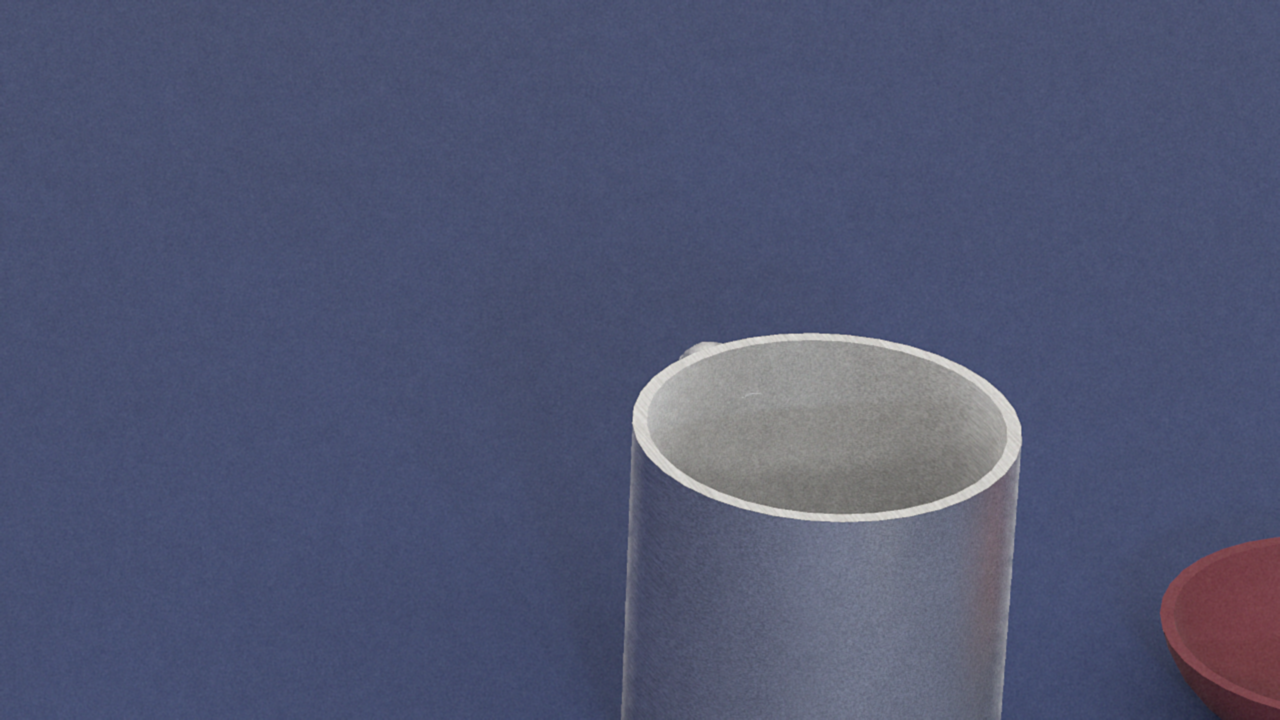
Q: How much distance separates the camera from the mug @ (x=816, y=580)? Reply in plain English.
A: Looks like 1.20 m.
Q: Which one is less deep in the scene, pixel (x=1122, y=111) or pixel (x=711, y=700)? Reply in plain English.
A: Pixel (x=711, y=700) is closer to the camera.
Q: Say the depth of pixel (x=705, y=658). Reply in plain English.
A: Looks like 1.22 m.
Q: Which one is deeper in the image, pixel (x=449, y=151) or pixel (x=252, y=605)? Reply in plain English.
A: That would be pixel (x=449, y=151).
